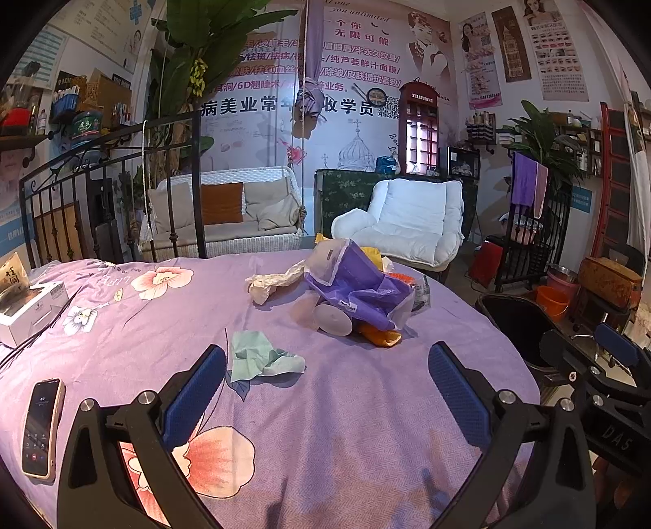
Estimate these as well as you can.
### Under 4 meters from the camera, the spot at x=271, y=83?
yes

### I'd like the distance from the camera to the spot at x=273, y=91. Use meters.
2.100 meters

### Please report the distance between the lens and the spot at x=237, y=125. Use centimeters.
216.7 centimeters

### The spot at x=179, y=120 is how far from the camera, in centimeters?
69.6 centimeters

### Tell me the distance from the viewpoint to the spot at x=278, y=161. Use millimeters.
2418 millimeters

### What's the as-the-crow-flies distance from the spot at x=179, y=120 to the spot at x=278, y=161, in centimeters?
182.5 centimeters

